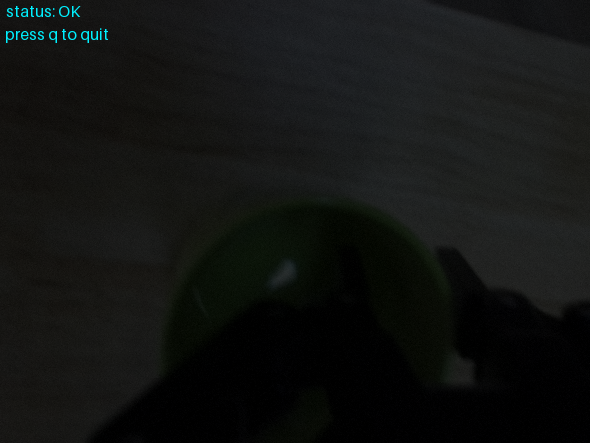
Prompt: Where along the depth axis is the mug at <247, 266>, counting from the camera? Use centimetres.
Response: 23.1 cm

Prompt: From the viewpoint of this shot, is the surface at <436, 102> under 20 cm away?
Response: no

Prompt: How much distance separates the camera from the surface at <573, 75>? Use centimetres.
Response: 25.4 cm

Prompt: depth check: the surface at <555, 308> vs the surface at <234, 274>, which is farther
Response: the surface at <555, 308>

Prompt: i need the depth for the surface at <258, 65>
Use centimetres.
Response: 21.7 cm

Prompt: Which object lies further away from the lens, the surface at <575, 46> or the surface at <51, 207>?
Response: the surface at <575, 46>

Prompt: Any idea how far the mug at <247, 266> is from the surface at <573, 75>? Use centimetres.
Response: 20.0 cm

